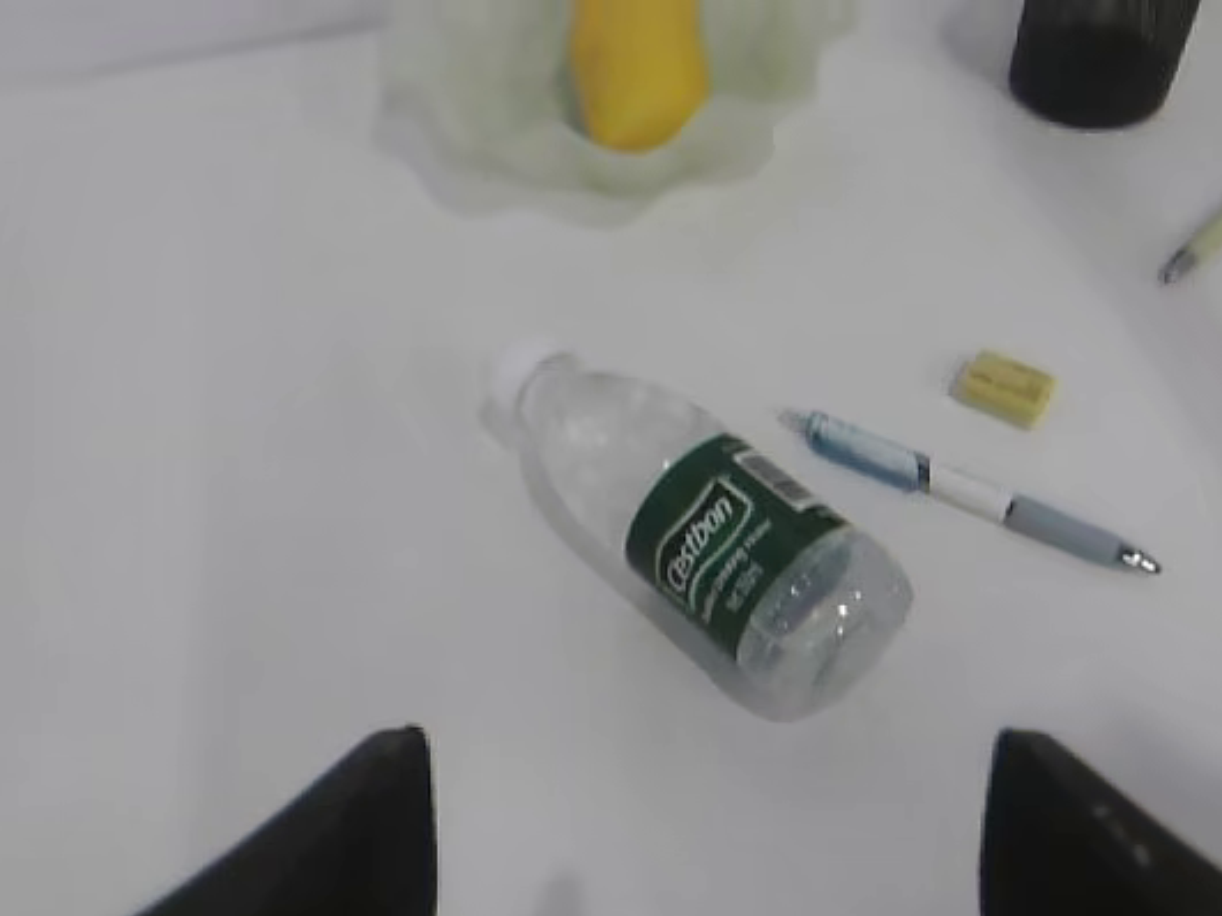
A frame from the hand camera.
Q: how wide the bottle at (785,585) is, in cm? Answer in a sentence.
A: Measured across, the bottle at (785,585) comes to 5.6 centimeters.
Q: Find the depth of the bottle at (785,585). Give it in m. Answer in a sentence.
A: Relative to the camera, the bottle at (785,585) sits at a depth of 0.343 meters.
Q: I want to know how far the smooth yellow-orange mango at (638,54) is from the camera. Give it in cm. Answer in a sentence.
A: From where the picture was taken, the smooth yellow-orange mango at (638,54) is about 50.7 centimeters away.
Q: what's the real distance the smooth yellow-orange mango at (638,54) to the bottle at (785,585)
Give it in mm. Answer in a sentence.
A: Going straight from the smooth yellow-orange mango at (638,54) to the bottle at (785,585) covers 284 millimeters.
